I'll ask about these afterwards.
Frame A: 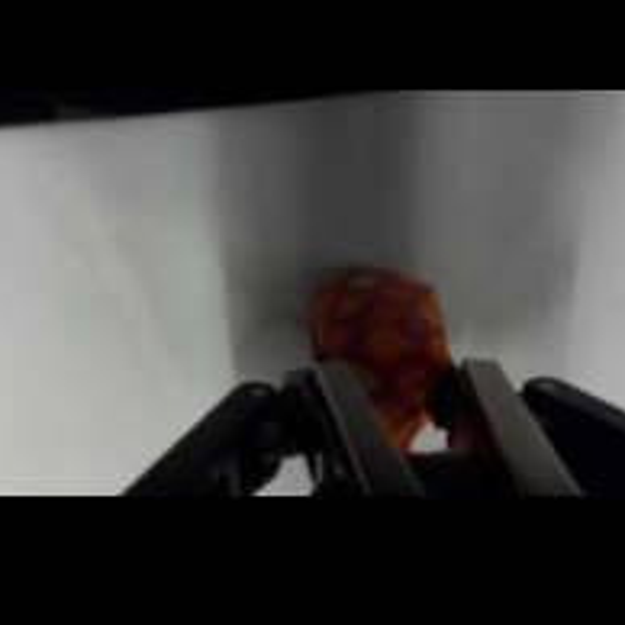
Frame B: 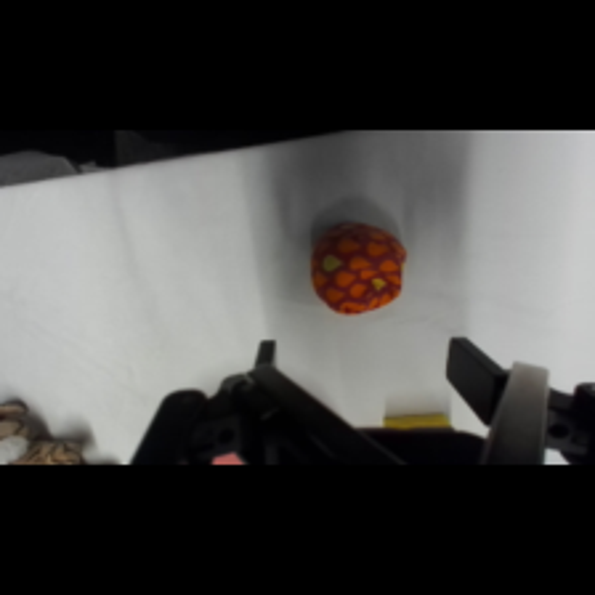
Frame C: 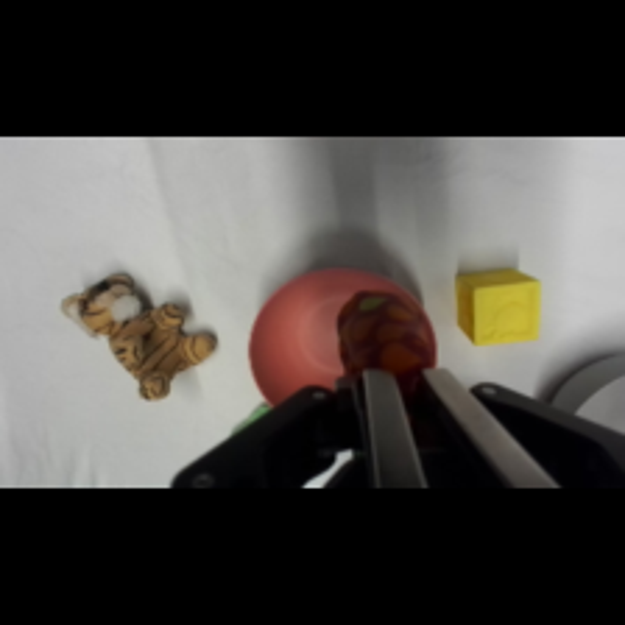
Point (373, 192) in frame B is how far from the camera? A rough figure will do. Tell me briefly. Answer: Looks like 24 centimeters.
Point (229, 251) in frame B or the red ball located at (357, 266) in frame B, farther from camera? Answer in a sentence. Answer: Point (229, 251) in frame B sits farther back.
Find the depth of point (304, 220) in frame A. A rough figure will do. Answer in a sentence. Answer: Its depth is about 16 centimeters.
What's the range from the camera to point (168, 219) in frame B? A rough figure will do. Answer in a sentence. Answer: I'd say 26 centimeters.
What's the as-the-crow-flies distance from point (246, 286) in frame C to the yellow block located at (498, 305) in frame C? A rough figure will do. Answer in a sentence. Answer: I'd say 24 centimeters.
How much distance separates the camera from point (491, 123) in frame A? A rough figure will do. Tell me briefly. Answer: Roughly 15 centimeters.
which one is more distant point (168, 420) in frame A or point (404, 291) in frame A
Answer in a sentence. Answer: It would be point (168, 420) in frame A.
